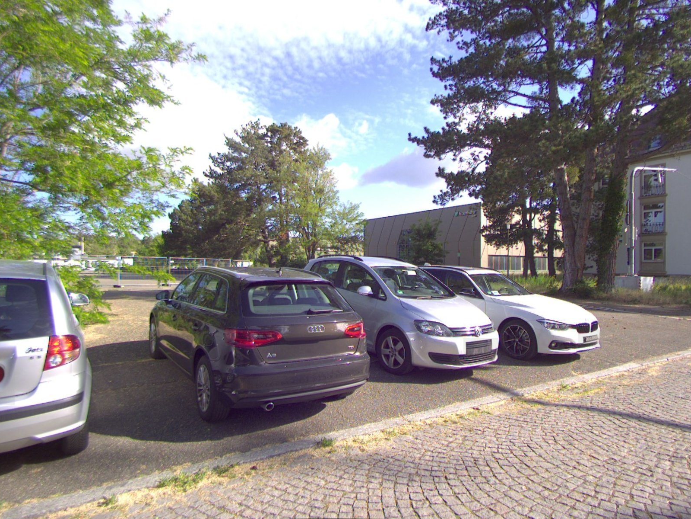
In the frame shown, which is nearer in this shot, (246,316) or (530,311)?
(246,316)

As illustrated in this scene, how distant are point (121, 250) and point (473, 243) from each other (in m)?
54.0

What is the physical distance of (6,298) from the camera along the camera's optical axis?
3.85 metres

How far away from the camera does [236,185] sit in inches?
2097

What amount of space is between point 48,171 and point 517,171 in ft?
47.2

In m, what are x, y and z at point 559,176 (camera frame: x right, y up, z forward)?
(9.95, 3.70, 20.09)

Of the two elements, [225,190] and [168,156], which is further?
[225,190]

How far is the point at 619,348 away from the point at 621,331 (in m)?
2.03

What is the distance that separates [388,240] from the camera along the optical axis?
2954 inches

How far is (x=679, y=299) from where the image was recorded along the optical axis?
54.0 ft

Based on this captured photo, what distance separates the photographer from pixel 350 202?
45.7 metres

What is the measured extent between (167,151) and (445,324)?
22.8 ft

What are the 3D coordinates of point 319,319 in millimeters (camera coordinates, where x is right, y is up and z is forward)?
(-243, -537, 3943)

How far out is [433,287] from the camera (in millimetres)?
7347

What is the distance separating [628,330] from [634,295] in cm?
949

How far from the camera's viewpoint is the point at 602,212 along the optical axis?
19.8 meters

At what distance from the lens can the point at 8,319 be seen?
3614 millimetres

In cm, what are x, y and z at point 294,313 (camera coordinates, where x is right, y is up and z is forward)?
(-49, -49, 403)

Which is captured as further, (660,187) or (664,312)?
(660,187)

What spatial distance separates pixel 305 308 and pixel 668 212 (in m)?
47.8

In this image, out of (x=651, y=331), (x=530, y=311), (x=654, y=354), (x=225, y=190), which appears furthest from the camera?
(x=225, y=190)

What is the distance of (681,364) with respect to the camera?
6.94m

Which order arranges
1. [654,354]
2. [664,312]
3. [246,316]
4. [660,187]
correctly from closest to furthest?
[246,316] → [654,354] → [664,312] → [660,187]
